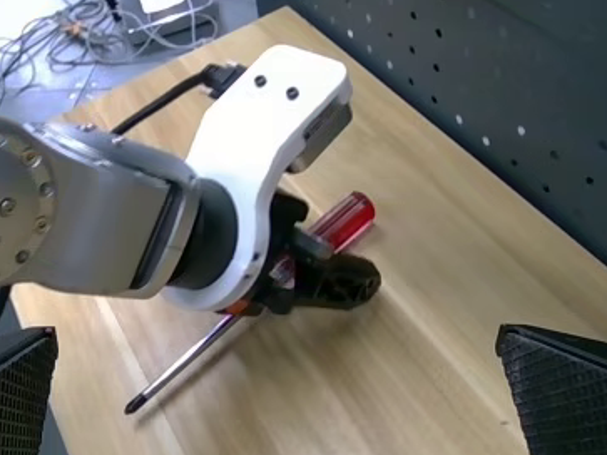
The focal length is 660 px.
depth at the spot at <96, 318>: 37.6 cm
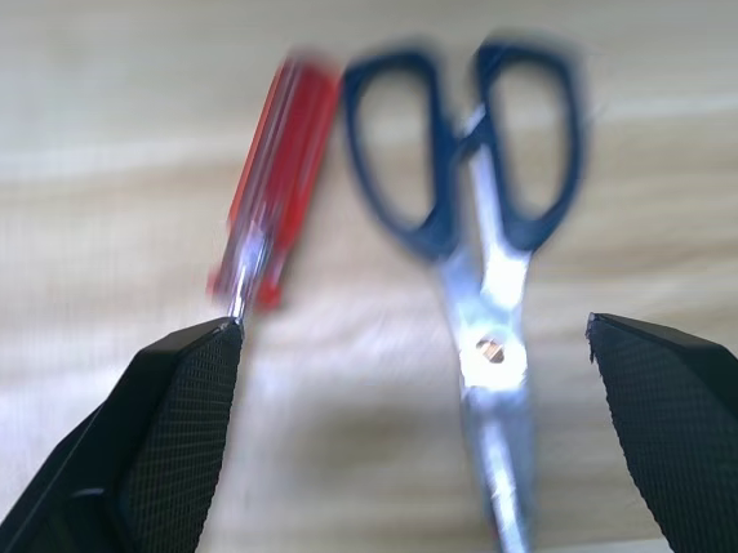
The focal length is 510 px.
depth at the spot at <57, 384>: 15.7 cm
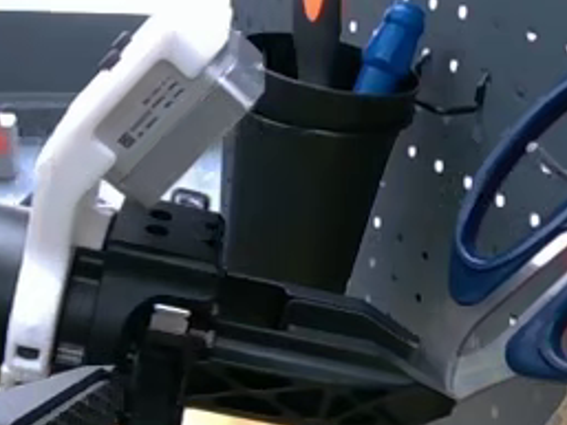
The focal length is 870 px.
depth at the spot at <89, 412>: 9.1 cm
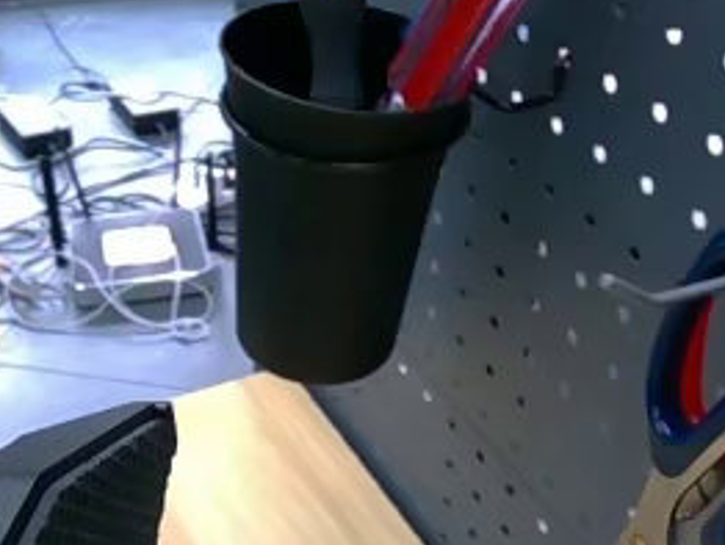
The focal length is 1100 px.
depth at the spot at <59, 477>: 8.1 cm
